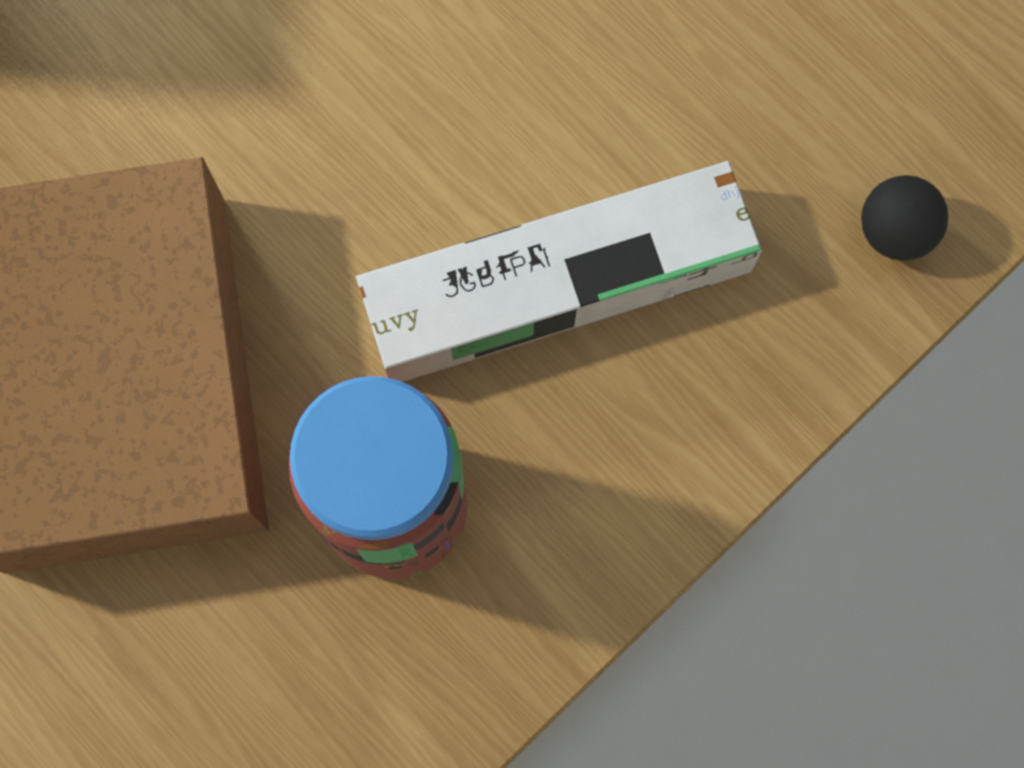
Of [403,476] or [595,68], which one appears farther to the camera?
[595,68]

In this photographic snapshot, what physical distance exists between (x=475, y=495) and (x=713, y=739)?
73.2 cm

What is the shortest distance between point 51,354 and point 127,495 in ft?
0.234

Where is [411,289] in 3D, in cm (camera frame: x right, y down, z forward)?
(-4.5, -4.3, 77.6)

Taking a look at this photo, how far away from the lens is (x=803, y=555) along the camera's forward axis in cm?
149.0

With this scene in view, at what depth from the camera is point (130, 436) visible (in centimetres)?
73.8

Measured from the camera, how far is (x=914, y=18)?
84.4cm

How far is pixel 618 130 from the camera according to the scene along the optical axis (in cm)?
83.2

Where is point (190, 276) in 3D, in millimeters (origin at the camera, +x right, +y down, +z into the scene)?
(-141, -47, 753)

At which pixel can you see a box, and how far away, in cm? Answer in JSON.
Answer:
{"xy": [559, 272], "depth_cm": 77.8}

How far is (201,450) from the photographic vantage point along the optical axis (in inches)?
28.99

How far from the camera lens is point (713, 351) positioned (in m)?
0.808

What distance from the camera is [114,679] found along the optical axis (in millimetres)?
776

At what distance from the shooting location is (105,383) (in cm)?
74.3

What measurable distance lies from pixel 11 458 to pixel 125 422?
0.166ft

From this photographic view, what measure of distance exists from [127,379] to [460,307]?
0.492 ft

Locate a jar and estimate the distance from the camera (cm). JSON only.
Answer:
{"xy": [380, 476], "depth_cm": 65.5}

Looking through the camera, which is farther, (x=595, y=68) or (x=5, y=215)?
(x=595, y=68)

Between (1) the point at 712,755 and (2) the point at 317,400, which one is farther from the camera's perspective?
(1) the point at 712,755
